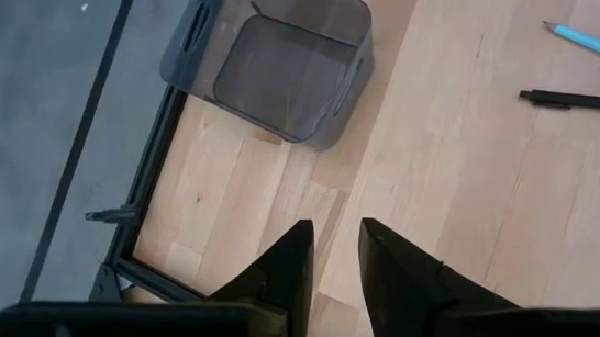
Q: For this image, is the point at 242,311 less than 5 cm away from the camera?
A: yes
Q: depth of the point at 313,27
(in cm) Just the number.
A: 40.4
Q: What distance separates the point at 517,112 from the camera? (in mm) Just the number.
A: 323
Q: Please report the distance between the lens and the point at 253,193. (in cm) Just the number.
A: 40.1
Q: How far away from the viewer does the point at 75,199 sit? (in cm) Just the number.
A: 160.7
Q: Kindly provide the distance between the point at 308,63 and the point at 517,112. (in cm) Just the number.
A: 21.6
